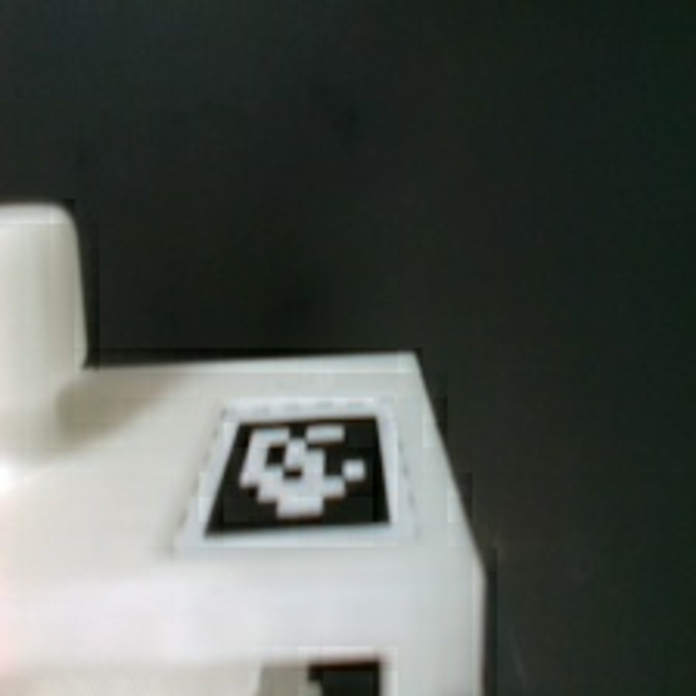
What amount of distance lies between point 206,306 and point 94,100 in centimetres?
3.9

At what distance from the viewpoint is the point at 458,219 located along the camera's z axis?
134 millimetres

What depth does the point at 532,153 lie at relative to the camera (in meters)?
0.132

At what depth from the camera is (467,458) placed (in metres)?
0.146

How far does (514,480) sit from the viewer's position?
0.486 feet

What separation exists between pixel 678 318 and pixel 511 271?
0.051m

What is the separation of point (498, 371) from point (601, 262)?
0.033 m

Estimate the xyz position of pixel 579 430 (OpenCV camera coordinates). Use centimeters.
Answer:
(6.8, 1.5, 14.7)

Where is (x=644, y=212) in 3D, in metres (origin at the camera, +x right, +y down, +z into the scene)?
(0.081, -0.020, 0.137)

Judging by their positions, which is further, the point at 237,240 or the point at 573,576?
the point at 573,576

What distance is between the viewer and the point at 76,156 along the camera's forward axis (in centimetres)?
12.5

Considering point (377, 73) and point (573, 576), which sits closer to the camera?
point (377, 73)

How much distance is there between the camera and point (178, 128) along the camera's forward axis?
12.6 centimetres

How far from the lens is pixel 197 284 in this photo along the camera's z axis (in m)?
0.132

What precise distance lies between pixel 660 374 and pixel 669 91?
46 mm

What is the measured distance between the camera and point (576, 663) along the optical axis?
160mm

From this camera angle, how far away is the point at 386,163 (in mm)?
130

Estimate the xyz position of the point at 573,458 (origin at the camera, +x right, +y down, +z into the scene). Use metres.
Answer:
(0.066, 0.020, 0.148)

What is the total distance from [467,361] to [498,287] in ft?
0.048

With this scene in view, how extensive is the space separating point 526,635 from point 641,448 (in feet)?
0.157

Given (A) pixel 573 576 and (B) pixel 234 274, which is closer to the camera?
(B) pixel 234 274
